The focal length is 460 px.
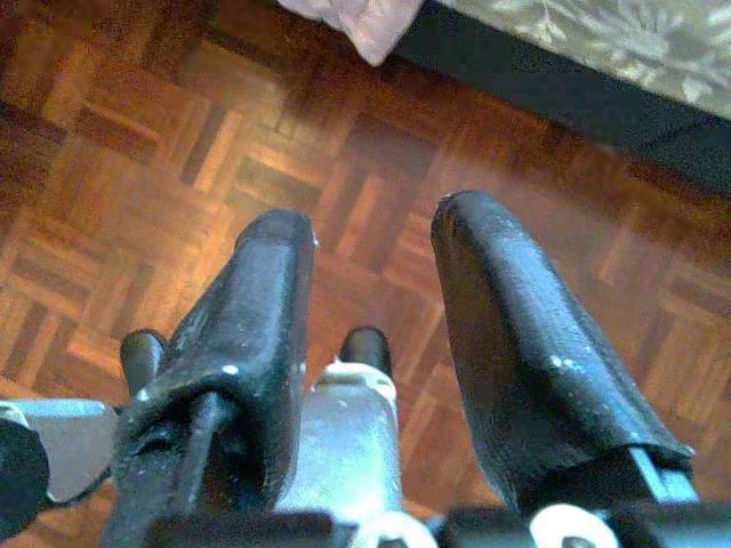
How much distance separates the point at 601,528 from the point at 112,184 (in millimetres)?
763

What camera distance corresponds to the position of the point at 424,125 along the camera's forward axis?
681 millimetres

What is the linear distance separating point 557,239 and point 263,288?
70.1cm

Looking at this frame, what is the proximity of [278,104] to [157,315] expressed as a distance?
36.3 centimetres

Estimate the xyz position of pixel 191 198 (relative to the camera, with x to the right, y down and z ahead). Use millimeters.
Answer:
(-253, -109, 685)

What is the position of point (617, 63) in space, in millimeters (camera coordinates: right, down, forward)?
(259, -209, 456)

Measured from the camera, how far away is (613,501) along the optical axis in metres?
0.061

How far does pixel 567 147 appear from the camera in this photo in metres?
0.683

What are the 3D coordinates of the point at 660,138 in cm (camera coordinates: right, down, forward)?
(39.4, -17.3, 59.3)

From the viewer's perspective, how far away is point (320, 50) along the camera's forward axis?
2.233ft

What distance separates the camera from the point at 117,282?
2.241 feet

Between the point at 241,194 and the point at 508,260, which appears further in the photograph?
the point at 241,194

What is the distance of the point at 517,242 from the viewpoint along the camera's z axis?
7.0cm

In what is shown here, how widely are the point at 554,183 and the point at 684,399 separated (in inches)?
15.17

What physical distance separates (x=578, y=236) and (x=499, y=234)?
0.691 metres

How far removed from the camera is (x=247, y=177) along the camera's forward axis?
686 millimetres

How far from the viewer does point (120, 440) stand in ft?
0.204

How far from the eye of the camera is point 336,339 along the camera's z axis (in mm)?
687

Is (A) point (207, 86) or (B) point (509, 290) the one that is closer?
(B) point (509, 290)

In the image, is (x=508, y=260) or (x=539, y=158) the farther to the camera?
(x=539, y=158)

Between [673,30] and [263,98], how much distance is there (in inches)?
20.13
